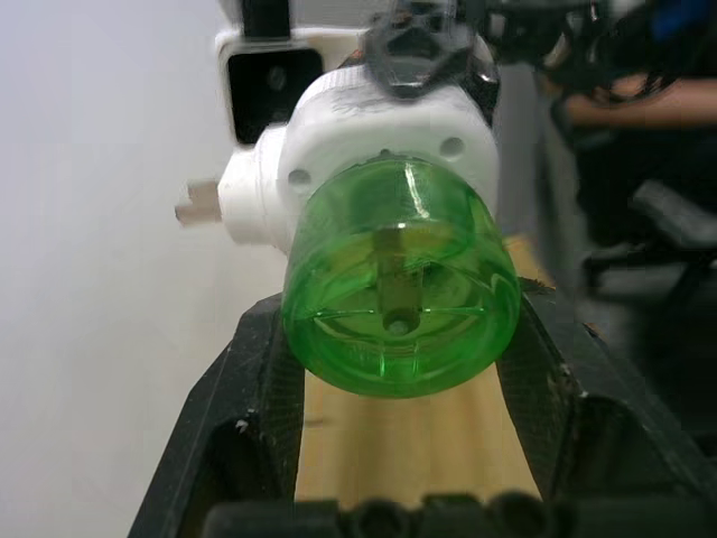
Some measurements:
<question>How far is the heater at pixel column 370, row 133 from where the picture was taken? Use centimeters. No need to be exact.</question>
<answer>10 centimeters</answer>
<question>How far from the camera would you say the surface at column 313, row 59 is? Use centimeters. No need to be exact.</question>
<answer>18 centimeters</answer>
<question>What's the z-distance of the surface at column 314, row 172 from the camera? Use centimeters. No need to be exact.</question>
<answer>10 centimeters</answer>
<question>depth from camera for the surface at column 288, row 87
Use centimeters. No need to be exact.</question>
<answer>18 centimeters</answer>
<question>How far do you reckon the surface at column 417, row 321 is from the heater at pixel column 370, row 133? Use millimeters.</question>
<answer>42 millimeters</answer>
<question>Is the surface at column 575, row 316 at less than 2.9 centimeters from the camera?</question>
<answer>no</answer>
